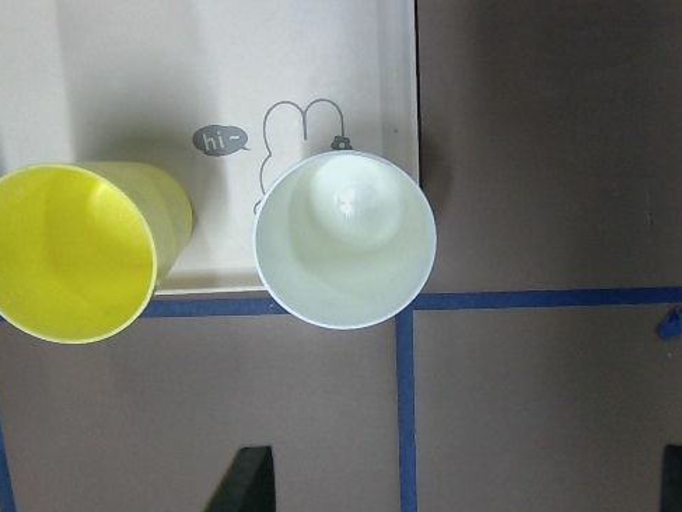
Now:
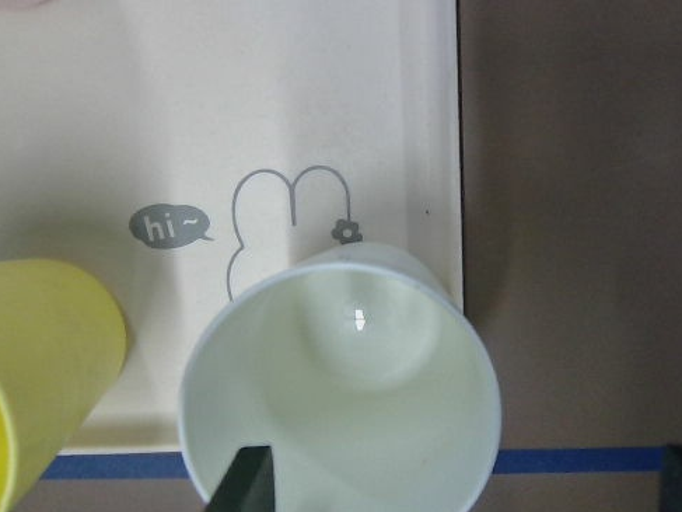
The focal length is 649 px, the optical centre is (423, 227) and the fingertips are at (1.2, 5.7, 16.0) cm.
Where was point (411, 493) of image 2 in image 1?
[383, 295]
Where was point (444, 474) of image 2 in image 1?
[405, 284]
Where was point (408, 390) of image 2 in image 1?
[384, 250]
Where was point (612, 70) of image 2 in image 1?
[521, 34]
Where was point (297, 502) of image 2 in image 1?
[316, 300]
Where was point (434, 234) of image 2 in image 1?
[400, 146]
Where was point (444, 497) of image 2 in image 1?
[401, 295]
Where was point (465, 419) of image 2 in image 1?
[419, 254]
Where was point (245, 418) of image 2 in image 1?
[283, 255]
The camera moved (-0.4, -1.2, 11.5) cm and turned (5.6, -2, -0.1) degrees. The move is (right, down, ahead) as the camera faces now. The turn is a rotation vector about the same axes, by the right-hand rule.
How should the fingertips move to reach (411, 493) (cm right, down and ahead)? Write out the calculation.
In image 1: (383, 295)
Lens distortion: small
Corrected for the turn = (383, 295) rotated by (-5.6, 2, 0.1) degrees = (405, 360)
Parallax in y = 360 - 493 = -133 px
Pixels from centre = 360 - 227 = 133 px
Depth = (focal length * move down - pixels from centre * move ahead) / parallax = (649 * (-1.2) - 133 * 11.5) / (-133) = (-778.8 - 1529.5) / (-133) = -2308.3 / (-133) = 17.4 cm
Right of the camera = (x - centre x) * depth / focal length = (411 - 423) * 17.4 / 649 = -0.3 cm
Down from the camera = (y - centre y) * depth / focal length = (493 - 227) * 17.4 / 649 = 7.1 cm
From the fingertips = (right, down, depth) - fingertips = (-0.3, 7.1, 17.4) - (1.2, 5.7, 16.0) = (-1.5, 1.4, 1.4) cm
Between the fingers? maybe
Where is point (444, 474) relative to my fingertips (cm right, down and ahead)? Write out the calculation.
In image 1: (405, 284)
Lens distortion: small
Corrected for the turn = (405, 284) rotated by (-5.6, 2, 0.1) degrees = (427, 349)
Parallax in y = 349 - 474 = -125 px
Pixels from centre = 349 - 227 = 122 px
Depth = (focal length * move down - pixels from centre * move ahead) / parallax = (649 * (-1.2) - 122 * 11.5) / (-125) = (-778.8 - 1403) / (-125) = -2181.8 / (-125) = 17.5 cm
Right of the camera = (x - centre x) * depth / focal length = (444 - 423) * 17.5 / 649 = 0.6 cm
Down from the camera = (y - centre y) * depth / focal length = (474 - 227) * 17.5 / 649 = 6.7 cm
From the fingertips = (right, down, depth) - fingertips = (0.6, 6.7, 17.5) - (1.2, 5.7, 16.0) = (-0.6, 1.0, 1.5) cm
Between the fingers? maybe
